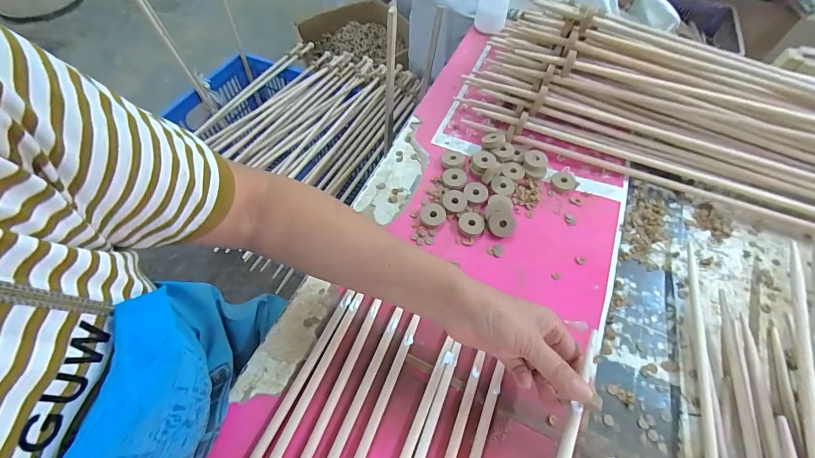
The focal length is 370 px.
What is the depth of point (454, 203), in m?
0.518
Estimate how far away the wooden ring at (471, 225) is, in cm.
50.4
